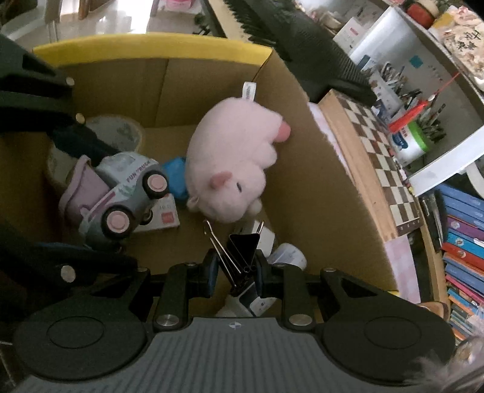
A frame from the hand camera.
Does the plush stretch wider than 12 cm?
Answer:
no
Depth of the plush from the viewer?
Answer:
16.0 cm
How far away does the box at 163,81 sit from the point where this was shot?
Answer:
17.4 cm
